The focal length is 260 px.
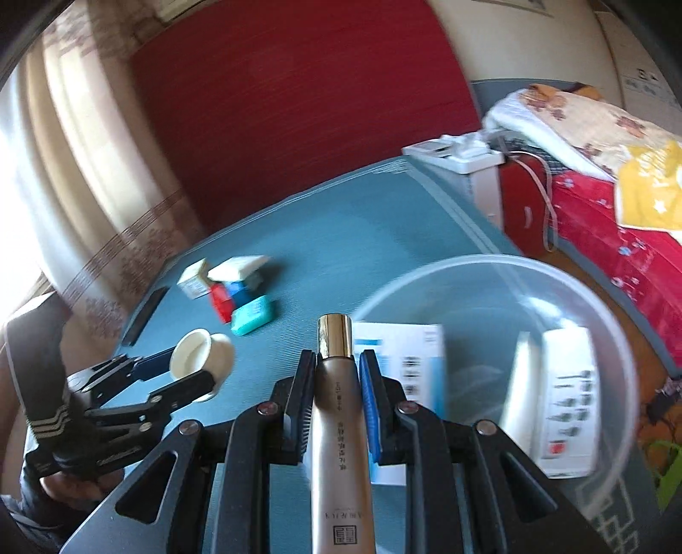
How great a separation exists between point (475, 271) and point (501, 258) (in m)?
0.025

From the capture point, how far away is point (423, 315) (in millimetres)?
214

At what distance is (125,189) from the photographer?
0.652 metres

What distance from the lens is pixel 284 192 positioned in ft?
4.127

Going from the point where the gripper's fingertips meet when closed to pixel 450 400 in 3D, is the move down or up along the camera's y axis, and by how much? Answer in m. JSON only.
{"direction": "down", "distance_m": 0.039}

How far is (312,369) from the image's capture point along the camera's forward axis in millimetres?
107

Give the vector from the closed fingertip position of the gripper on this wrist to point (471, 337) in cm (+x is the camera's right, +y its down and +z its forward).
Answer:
(10.6, -0.1, 5.7)

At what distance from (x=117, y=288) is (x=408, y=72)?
1.565 m

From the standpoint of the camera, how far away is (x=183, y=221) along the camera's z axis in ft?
3.537

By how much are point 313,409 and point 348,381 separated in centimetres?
1.9

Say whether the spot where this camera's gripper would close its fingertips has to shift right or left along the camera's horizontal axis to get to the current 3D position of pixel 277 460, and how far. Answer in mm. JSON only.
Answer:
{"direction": "left", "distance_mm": 19}

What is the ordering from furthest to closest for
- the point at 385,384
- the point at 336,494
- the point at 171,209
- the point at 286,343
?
1. the point at 171,209
2. the point at 286,343
3. the point at 385,384
4. the point at 336,494

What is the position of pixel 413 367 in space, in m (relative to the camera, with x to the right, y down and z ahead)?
(0.050, 0.049, 0.159)

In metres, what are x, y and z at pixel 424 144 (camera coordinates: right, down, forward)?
(0.430, -0.720, 1.077)

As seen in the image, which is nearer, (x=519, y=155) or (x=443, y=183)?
(x=443, y=183)

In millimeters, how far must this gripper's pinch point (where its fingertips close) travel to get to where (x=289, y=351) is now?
138

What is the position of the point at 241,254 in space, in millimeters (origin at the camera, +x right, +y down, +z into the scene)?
(-183, -75, 485)

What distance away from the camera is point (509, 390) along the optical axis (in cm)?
14.4

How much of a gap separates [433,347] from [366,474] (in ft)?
0.361

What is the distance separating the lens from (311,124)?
1090 mm

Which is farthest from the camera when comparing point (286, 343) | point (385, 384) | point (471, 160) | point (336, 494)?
point (471, 160)

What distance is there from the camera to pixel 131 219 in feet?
2.195

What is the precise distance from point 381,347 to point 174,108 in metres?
1.494

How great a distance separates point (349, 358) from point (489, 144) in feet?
3.268

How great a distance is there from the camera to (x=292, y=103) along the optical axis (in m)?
1.021

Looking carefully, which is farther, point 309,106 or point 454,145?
point 309,106

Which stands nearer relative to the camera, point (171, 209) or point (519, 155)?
point (519, 155)
